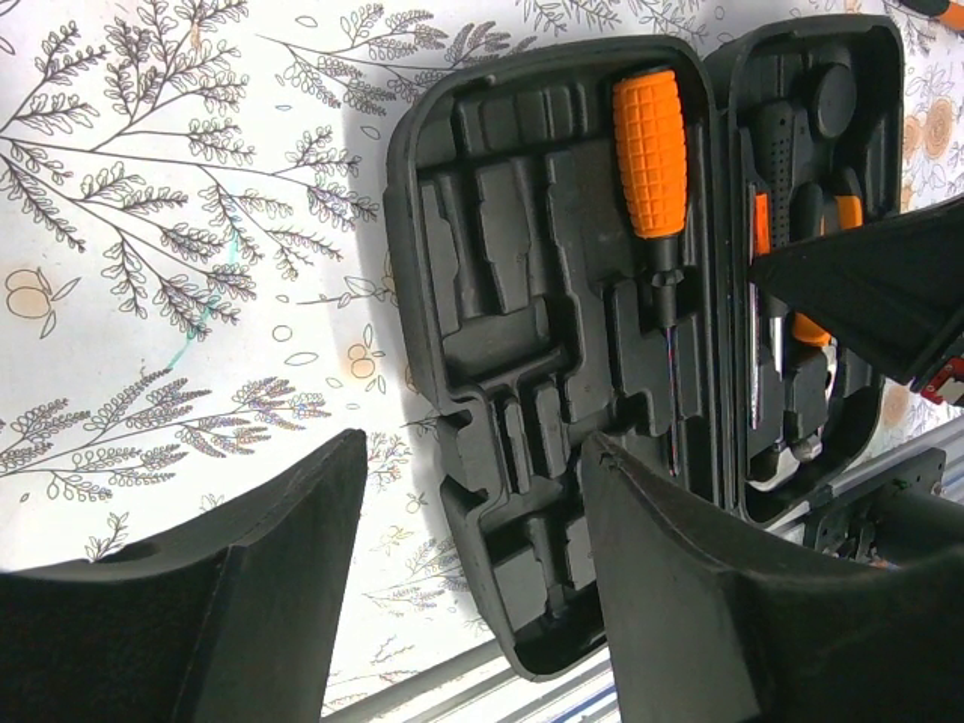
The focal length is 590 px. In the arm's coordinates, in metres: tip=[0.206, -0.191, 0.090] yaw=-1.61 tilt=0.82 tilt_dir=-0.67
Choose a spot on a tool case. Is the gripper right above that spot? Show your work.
Tool case: at (536, 345)
Spot straight below the gripper: (357, 375)
Error right in the image ≈ 0.073 m
Error up in the image ≈ 0.005 m
Image right, in the arm's axes = (cos(yaw), sin(yaw)) = (cos(-1.61), sin(-1.61)) = (-0.039, -0.999)
Image up, in the arm's axes = (-sin(yaw), cos(yaw)) = (0.999, -0.039)
Move = error right · image right + error up · image up = 0.073 · (-0.039, -0.999) + 0.005 · (0.999, -0.039) = (0.002, -0.073) m
Goal = tip + move = (0.206, -0.191) + (0.002, -0.073) = (0.208, -0.264) m
Length of the move = √(0.002² + (-0.073)²) = 0.073 m
Lined up (within 0.02 m)? 0.073 ≥ 0.02, so no
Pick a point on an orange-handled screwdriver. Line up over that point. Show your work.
Orange-handled screwdriver: at (648, 109)
Spot straight below the gripper: (357, 375)
Error right in the image ≈ 0.107 m
Error up in the image ≈ 0.096 m
Image right, in the arm's axes = (cos(yaw), sin(yaw)) = (cos(-1.61), sin(-1.61)) = (-0.039, -0.999)
Image up, in the arm's axes = (-sin(yaw), cos(yaw)) = (0.999, -0.039)
Move = error right · image right + error up · image up = 0.107 · (-0.039, -0.999) + 0.096 · (0.999, -0.039) = (0.092, -0.111) m
Goal = tip + move = (0.206, -0.191) + (0.092, -0.111) = (0.298, -0.302) m
Length of the move = √(0.092² + (-0.111)²) = 0.144 m
Lined up to begin with (within 0.02 m)? 0.144 ≥ 0.02, so no
